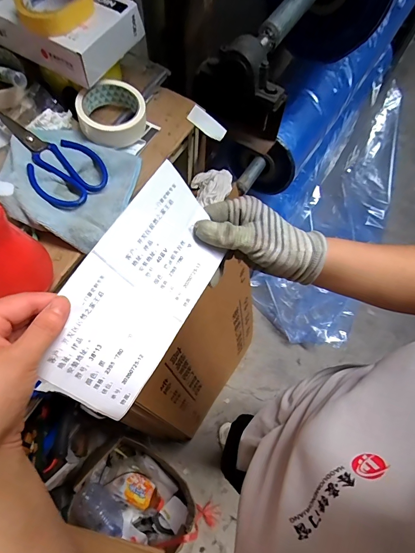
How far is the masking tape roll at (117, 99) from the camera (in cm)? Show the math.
Endpoints: (76, 113), (146, 113)
Real size ≈ 10.0 cm
Apparent size = 146 - 76 = 70 px
Focal length ≈ 330 px
Depth = focal length * real size / apparent size = 330 * 10.0 / 70 = 47.1 cm
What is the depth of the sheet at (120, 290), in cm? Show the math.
Endpoints: (183, 179), (44, 391)
Real size ≈ 21.6 cm
Apparent size = sqrt((183 - 44)^2 + (391 - 179)^2) = 254 px
Depth = focal length * real size / apparent size = 330 * 21.6 / 254 = 28.1 cm
